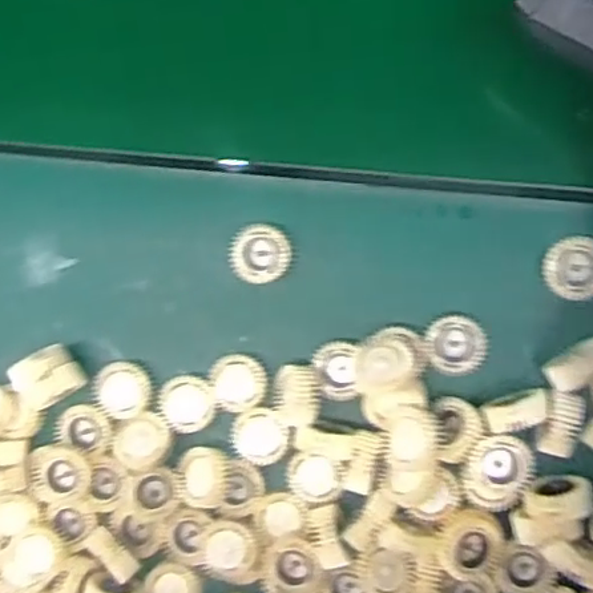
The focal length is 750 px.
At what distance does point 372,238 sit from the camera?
0.398 metres

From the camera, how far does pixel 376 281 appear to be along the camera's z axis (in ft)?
1.309

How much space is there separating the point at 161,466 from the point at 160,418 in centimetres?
2.6

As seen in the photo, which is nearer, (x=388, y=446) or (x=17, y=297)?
(x=388, y=446)

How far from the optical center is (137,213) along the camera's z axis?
0.414 meters

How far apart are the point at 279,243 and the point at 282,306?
0.036m

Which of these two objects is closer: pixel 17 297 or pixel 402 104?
pixel 17 297

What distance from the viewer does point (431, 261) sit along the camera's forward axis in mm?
394

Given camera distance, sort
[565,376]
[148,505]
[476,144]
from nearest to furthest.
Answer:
[565,376] → [148,505] → [476,144]

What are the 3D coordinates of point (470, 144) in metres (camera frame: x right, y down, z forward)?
(0.177, -0.155, 0.772)

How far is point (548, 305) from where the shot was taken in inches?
15.03

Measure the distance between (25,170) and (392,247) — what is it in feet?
0.678

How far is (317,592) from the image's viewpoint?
15.66 inches

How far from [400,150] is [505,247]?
42.6 cm

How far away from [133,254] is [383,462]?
0.572ft

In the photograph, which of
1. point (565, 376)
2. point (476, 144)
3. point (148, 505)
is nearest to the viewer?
point (565, 376)

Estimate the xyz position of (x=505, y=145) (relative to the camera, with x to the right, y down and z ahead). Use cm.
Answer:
(20.6, -14.8, 74.4)

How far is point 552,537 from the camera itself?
1.198 ft

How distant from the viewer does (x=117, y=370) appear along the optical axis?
1.348 ft

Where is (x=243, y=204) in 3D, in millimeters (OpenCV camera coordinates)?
(-28, -50, 410)

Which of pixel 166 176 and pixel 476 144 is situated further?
pixel 476 144

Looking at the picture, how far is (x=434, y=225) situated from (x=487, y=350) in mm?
70

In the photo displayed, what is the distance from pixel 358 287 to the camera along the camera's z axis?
0.401 m
